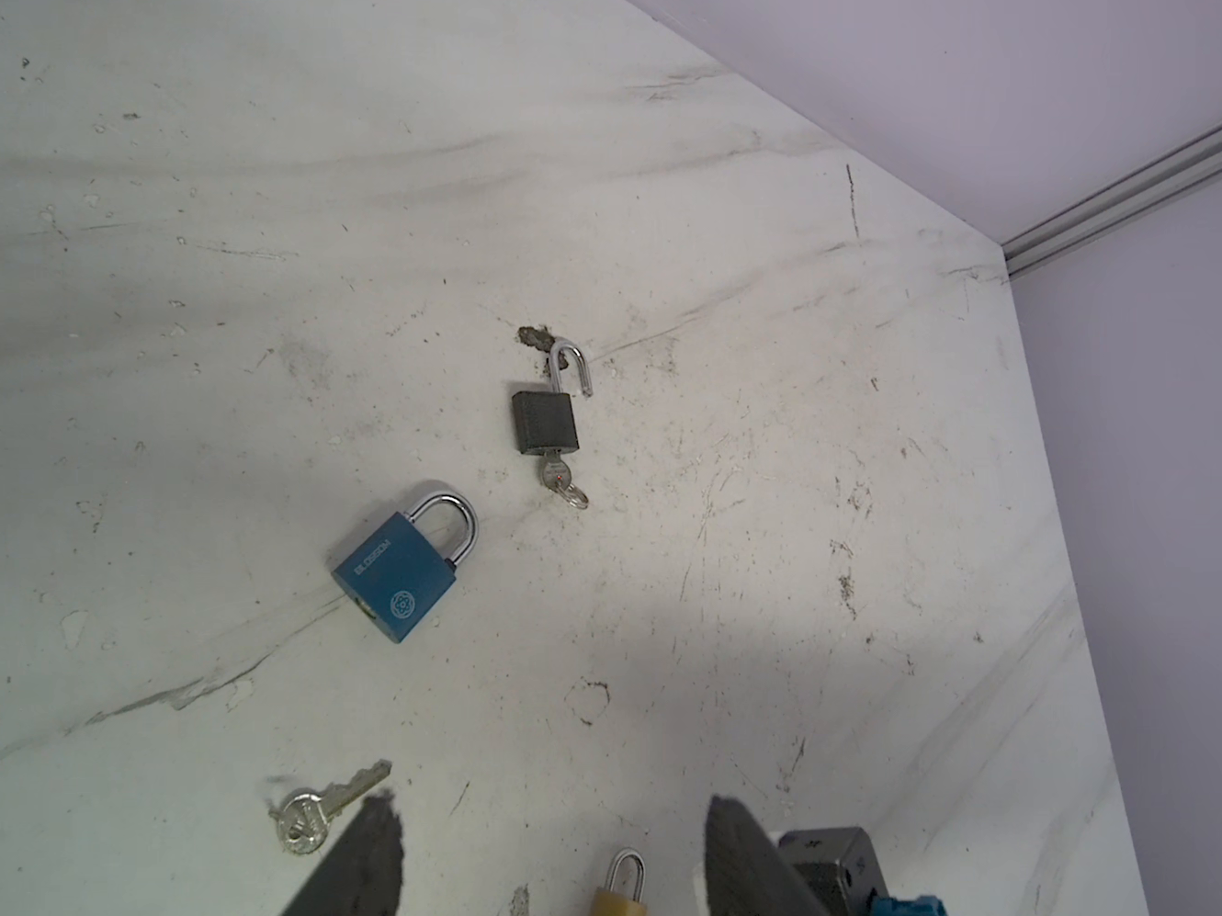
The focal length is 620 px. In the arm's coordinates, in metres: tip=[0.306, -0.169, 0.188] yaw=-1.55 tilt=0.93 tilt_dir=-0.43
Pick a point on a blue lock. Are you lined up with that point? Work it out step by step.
Blue lock: at (397, 573)
Going straight down, the gripper lands at: (324, 772)
Gap right in the picture ≈ 0.016 m
Gap up in the picture ≈ 0.069 m
Picture right, in the arm's axes = (cos(yaw), sin(yaw)) = (cos(-1.55), sin(-1.55)) = (0.021, -1.000)
Picture up, in the arm's axes = (-sin(yaw), cos(yaw)) = (1.000, 0.021)
Move = gap right · picture right + gap up · picture up = 0.016 · (0.021, -1.000) + 0.069 · (1.000, 0.021) = (0.069, -0.015) m
New position = tip + move = (0.306, -0.169) + (0.069, -0.015) = (0.375, -0.184) m
Length of the move = √(0.069² + (-0.015)²) = 0.071 m
Lined up (within 0.02 m)? 0.071 ≥ 0.02, so no
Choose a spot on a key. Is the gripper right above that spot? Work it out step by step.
Key: at (305, 815)
Going straight down, the gripper lands at: (324, 772)
Gap right in the picture ≈ -0.005 m
Gap up in the picture ≈ -0.013 m
Picture right, in the arm's axes = (cos(yaw), sin(yaw)) = (cos(-1.55), sin(-1.55)) = (0.021, -1.000)
Picture up, in the arm's axes = (-sin(yaw), cos(yaw)) = (1.000, 0.021)
Move = gap right · picture right + gap up · picture up = -0.005 · (0.021, -1.000) + (-0.013) · (1.000, 0.021) = (-0.013, 0.005) m
New position = tip + move = (0.306, -0.169) + (-0.013, 0.005) = (0.293, -0.164) m
Length of the move = √((-0.013)² + 0.005²) = 0.014 m
Lined up (within 0.02 m)? 0.014 < 0.02, so yes
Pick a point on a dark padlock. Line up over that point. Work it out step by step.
Dark padlock: at (544, 420)
Going straight down, the gripper lands at: (324, 772)
Gap right in the picture ≈ 0.084 m
Gap up in the picture ≈ 0.148 m
Picture right, in the arm's axes = (cos(yaw), sin(yaw)) = (cos(-1.55), sin(-1.55)) = (0.021, -1.000)
Picture up, in the arm's axes = (-sin(yaw), cos(yaw)) = (1.000, 0.021)
Move = gap right · picture right + gap up · picture up = 0.084 · (0.021, -1.000) + 0.148 · (1.000, 0.021) = (0.150, -0.081) m
New position = tip + move = (0.306, -0.169) + (0.150, -0.081) = (0.456, -0.250) m
Length of the move = √(0.150² + (-0.081)²) = 0.170 m
Lined up already (within 0.02 m)? 0.170 ≥ 0.02, so no
